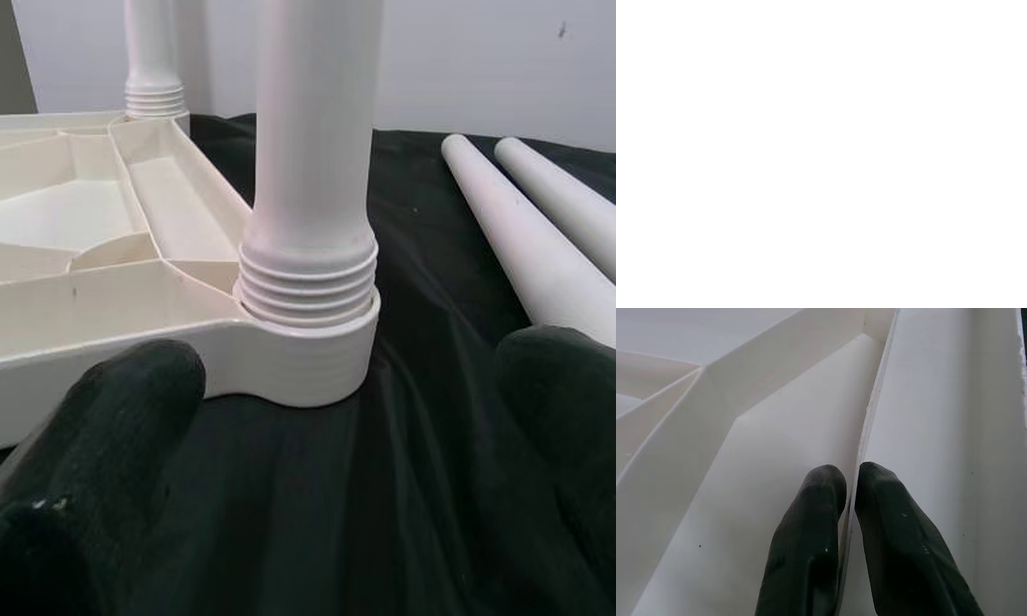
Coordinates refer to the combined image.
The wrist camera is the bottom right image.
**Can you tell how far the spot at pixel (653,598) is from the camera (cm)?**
10.3 centimetres

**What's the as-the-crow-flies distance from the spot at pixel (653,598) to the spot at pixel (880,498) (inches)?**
4.0 inches

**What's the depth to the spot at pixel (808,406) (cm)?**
16.0 centimetres

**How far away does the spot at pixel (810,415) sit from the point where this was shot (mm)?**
156 millimetres

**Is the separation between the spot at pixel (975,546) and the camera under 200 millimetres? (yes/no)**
yes

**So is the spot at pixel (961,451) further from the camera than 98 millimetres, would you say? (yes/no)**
yes

